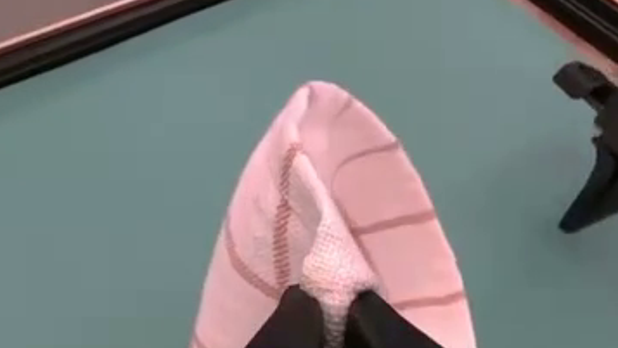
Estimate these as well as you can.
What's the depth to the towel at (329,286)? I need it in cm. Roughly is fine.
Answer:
About 10 cm
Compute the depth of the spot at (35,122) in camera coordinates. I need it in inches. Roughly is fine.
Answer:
About 16 in
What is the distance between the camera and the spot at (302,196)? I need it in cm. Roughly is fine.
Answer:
About 12 cm
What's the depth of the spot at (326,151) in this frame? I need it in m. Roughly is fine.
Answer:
About 0.13 m
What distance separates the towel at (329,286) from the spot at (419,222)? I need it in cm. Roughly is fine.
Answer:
About 5 cm
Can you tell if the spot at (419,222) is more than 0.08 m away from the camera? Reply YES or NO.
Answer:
YES
